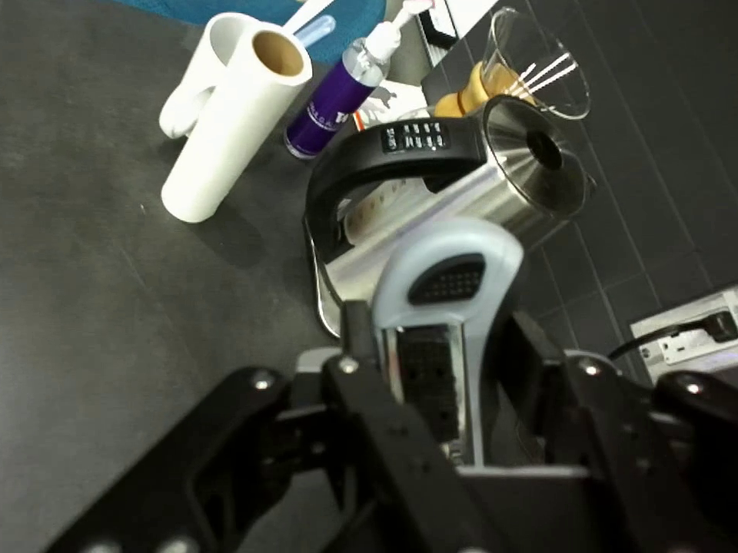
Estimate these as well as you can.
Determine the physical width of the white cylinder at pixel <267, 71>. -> 5.0 centimetres
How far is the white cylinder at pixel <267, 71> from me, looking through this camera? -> 38.0 centimetres
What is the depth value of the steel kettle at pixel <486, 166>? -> 42.4 centimetres
